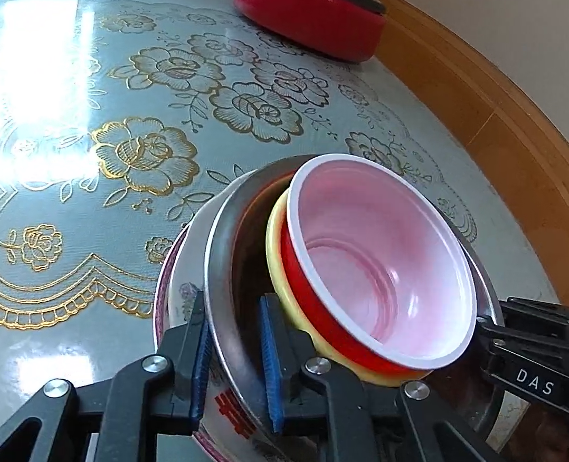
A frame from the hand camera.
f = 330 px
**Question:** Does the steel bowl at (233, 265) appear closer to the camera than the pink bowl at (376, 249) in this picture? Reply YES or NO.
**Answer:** YES.

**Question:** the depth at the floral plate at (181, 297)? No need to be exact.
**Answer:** About 12 cm.

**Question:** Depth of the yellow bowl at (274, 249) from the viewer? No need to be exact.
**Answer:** About 13 cm.

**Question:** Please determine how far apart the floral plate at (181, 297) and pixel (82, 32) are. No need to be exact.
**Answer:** About 42 cm.

